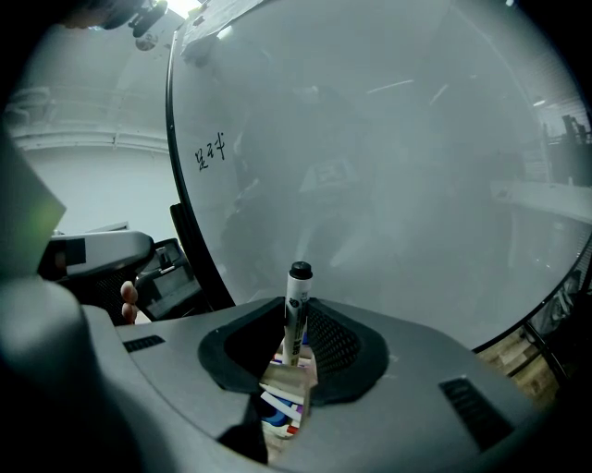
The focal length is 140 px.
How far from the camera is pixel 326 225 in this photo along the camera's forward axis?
0.101 meters

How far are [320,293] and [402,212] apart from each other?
93 millimetres

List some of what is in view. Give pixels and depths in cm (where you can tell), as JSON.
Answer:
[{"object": "whiteboard marker", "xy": [297, 309], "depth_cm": 9.5}, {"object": "marker tray", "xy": [277, 412]}]

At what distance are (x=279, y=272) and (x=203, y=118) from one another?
0.183 metres

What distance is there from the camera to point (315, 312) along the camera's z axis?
3.42 inches

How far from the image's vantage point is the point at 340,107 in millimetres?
75

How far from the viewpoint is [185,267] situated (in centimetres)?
78.3

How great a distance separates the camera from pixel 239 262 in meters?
0.142

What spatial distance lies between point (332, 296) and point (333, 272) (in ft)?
0.079

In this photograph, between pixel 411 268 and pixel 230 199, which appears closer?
pixel 411 268

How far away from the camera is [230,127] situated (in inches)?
4.09

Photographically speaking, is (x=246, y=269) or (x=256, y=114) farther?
(x=246, y=269)

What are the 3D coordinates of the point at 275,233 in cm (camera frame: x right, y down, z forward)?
(-1.8, 0.0, 11.7)

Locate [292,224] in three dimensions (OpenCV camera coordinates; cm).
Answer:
(-0.3, -0.7, 11.0)

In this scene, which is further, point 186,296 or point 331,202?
point 186,296

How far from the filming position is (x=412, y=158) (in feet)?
0.228

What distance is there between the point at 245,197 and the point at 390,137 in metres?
0.121

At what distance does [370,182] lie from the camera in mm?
83
